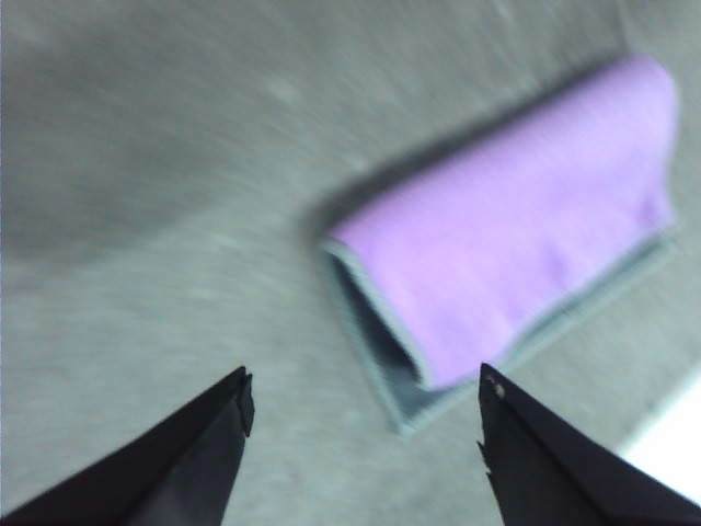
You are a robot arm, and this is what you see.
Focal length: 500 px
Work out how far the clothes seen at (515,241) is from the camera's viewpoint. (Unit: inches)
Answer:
10.7
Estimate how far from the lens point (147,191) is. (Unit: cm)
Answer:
19.5
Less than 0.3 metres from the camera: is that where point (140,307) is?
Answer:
Yes.
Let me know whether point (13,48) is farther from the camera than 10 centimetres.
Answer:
Yes.
